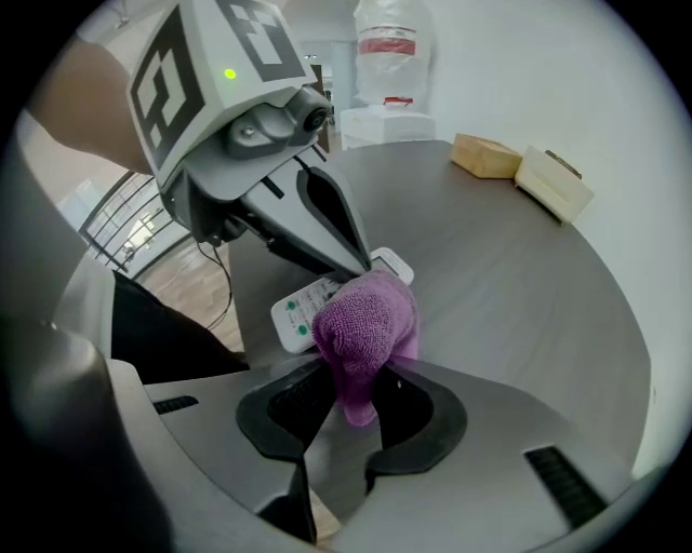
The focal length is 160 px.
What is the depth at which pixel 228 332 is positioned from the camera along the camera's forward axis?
0.874 meters

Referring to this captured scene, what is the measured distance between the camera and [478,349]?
126mm

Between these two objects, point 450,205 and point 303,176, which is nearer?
point 303,176

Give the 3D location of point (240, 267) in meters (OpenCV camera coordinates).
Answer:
(-0.147, -0.009, 0.187)

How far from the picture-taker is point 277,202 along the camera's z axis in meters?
0.076

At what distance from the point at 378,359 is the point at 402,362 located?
0.65 inches

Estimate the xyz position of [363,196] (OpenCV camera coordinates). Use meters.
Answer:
(0.017, -0.132, 0.259)

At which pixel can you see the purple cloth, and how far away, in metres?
[366,323], 0.083 metres

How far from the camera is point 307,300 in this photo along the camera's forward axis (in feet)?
0.455

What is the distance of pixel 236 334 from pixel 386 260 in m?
1.121

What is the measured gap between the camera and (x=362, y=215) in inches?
9.04

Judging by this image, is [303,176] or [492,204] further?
[492,204]

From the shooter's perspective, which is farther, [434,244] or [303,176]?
[434,244]

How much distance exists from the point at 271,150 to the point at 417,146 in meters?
0.575

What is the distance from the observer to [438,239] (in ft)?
0.661

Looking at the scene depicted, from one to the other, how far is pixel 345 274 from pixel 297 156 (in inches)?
3.50

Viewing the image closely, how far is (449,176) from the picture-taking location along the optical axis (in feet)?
1.018

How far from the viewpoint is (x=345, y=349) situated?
8.0cm
